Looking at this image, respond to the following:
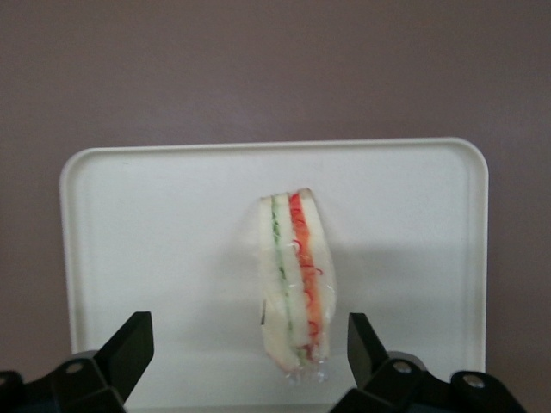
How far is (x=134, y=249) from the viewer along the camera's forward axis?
1.006ft

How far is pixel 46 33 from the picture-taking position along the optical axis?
29.7cm

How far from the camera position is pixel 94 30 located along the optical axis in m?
0.296

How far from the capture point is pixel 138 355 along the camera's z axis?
0.133 m

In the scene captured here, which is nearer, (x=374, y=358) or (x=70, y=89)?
(x=374, y=358)

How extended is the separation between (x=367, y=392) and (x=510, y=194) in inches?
11.48

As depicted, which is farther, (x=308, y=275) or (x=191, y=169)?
(x=191, y=169)

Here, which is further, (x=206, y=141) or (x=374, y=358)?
(x=206, y=141)

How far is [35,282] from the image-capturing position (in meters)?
0.311

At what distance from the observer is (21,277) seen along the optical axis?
12.22 inches

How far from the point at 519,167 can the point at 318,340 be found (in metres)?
0.241

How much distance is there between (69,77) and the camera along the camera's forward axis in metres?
0.299

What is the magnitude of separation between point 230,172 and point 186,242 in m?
0.076

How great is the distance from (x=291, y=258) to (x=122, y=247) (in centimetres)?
16.1

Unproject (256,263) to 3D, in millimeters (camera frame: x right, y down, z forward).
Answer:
(-20, 48, 307)

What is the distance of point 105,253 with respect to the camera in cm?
30.7

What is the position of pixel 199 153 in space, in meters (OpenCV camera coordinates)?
(-0.071, -0.052, 0.300)

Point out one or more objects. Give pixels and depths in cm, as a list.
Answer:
- sandwich (293, 288): 24.4 cm
